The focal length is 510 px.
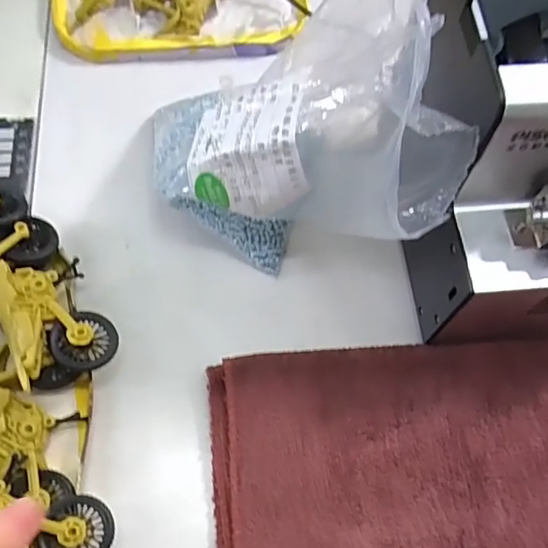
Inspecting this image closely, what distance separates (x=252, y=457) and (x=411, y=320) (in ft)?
0.450

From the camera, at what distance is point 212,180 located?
311mm

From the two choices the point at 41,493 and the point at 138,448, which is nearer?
the point at 41,493

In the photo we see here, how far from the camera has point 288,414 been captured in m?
0.306

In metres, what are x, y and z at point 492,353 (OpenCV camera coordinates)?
(0.140, 0.054, 0.326)

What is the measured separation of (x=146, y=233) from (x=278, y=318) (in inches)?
4.38

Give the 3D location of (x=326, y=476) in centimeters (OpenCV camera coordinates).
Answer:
(3.1, 12.2, 28.9)

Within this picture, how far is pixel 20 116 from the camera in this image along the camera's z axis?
1.355 ft

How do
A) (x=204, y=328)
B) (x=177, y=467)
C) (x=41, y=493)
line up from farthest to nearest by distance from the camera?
1. (x=204, y=328)
2. (x=177, y=467)
3. (x=41, y=493)

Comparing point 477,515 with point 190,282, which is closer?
point 477,515

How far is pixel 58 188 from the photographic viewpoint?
385mm

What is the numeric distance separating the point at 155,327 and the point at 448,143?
0.200 metres

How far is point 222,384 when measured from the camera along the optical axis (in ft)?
1.011

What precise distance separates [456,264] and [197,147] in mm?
158

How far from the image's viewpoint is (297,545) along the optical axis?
0.881 feet

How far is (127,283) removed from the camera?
1.146 ft

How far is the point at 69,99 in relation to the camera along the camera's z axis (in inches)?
16.65

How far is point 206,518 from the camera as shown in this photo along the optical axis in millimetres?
279

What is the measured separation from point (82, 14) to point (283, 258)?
262mm

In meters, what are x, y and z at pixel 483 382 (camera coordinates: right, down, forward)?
(0.134, 0.071, 0.321)

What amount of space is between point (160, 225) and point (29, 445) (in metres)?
0.173

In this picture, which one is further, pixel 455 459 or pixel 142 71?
pixel 142 71

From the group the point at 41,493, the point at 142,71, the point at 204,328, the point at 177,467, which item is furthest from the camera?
the point at 142,71
